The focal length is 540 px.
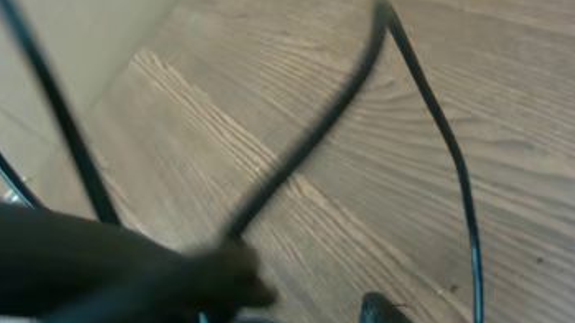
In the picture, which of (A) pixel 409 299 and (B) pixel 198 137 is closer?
(A) pixel 409 299

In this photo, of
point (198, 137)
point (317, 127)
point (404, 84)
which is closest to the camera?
point (404, 84)

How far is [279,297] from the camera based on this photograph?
1.489 feet

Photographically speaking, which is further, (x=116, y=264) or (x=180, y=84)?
(x=180, y=84)

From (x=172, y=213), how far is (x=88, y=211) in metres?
0.176

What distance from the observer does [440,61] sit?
0.476m

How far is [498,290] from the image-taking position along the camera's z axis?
13.97 inches

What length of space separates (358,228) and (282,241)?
0.076 metres

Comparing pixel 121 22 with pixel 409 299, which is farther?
pixel 121 22

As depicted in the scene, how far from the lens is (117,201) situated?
0.678 m

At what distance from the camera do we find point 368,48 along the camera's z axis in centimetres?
53.9

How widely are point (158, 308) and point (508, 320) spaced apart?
318 mm

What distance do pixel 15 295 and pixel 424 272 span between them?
35.5cm

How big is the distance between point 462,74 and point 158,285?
16.63 inches

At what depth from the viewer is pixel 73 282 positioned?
70 mm

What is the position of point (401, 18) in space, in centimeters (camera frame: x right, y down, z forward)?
(11.3, -14.3, 53.2)

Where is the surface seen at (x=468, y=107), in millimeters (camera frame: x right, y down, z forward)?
(144, -43, 434)

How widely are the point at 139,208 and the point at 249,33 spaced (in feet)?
0.863

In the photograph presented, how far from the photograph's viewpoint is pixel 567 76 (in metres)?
0.397

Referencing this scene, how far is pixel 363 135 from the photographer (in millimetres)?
486

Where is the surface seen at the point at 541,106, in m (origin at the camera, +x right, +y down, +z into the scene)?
(0.184, -0.041, 0.398)

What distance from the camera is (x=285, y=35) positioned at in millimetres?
638

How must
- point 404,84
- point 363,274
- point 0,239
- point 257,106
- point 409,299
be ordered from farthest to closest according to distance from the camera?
point 257,106
point 404,84
point 363,274
point 409,299
point 0,239
